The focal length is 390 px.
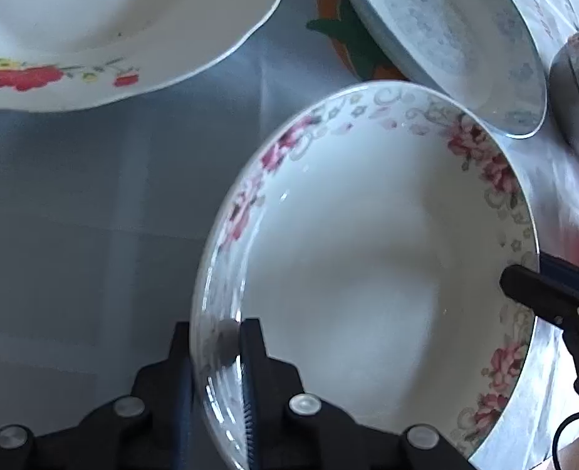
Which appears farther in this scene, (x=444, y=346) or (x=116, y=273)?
(x=444, y=346)

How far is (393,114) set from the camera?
14.4 centimetres

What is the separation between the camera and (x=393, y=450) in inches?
2.80

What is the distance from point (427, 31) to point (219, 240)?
0.191 meters

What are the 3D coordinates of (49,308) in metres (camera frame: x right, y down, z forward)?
(-0.083, 0.026, 0.112)

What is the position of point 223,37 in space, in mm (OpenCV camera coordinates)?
(-21, -70, 122)

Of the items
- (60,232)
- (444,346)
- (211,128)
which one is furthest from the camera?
(444,346)

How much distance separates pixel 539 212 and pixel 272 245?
8.40 inches

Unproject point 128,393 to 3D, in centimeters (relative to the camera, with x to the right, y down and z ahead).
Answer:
(-5.6, 5.8, 12.0)

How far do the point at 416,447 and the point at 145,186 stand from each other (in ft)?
0.390

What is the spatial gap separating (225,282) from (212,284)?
0.011 metres

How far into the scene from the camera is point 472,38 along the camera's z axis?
0.223m

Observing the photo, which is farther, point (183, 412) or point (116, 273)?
point (116, 273)

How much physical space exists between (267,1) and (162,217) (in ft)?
0.305

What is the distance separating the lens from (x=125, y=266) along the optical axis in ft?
0.412

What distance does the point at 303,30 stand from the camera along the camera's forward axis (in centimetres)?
16.8

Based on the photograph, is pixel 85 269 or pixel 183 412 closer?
pixel 183 412

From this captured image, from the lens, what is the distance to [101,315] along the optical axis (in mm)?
120

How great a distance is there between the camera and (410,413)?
160 mm

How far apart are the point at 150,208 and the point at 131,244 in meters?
0.015

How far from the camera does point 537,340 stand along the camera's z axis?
22.2 cm

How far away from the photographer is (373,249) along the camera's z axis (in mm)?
159

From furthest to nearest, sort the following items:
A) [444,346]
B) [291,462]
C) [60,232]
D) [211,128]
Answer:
[444,346] > [211,128] > [60,232] > [291,462]
